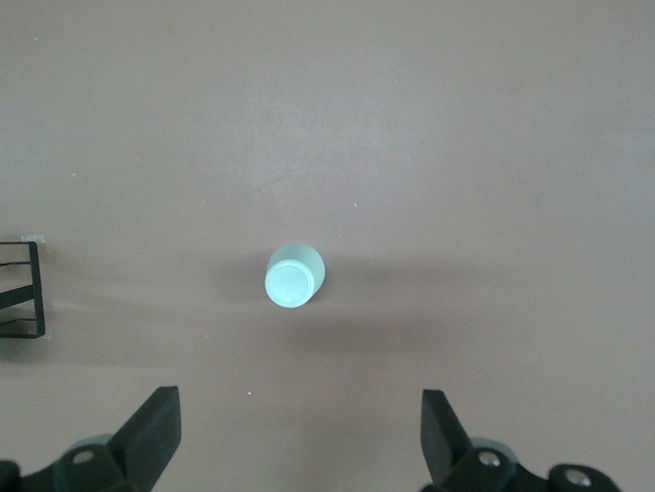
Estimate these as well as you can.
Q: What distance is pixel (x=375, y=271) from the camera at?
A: 54.5 cm
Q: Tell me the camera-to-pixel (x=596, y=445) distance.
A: 56.7 cm
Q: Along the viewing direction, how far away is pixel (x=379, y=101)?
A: 51.8 cm
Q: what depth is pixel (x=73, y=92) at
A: 52.6 cm
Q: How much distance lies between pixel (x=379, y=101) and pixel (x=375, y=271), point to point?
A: 21.8 cm
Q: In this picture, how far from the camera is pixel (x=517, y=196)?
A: 52.8 cm
